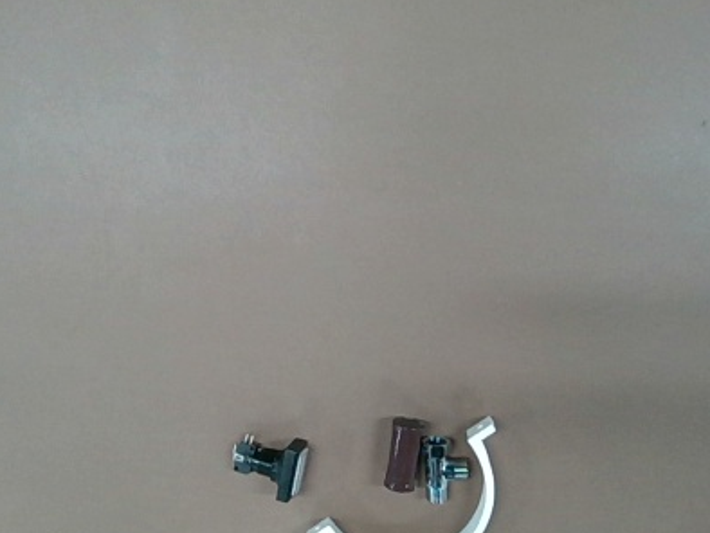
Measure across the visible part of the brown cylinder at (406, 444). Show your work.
True size ≈ 6.4 cm
Opposite edges: (400, 490), (410, 419)
Apparent size = sqrt((410 - 400)^2 + (490 - 419)^2) = 72 px
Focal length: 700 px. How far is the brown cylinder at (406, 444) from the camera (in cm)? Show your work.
Depth = focal length * true size / apparent size = 700 * 6.4 / 72 = 62.2 cm
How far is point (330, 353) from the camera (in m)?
0.623
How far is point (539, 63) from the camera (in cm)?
57.2
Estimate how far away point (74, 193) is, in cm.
61.0
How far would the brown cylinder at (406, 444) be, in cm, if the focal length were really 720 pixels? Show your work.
Depth = focal length * true size / apparent size = 720 * 6.4 / 72 = 64.0 cm
